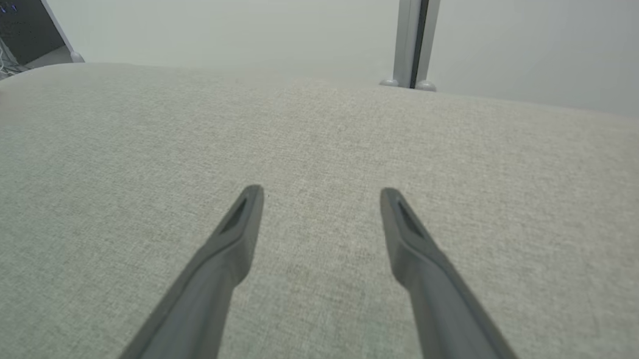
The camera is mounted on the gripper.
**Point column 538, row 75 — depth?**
487 millimetres or so.

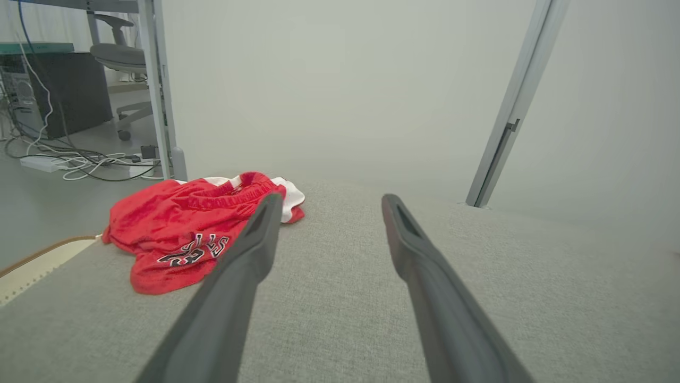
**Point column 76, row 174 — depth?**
1238 millimetres or so.

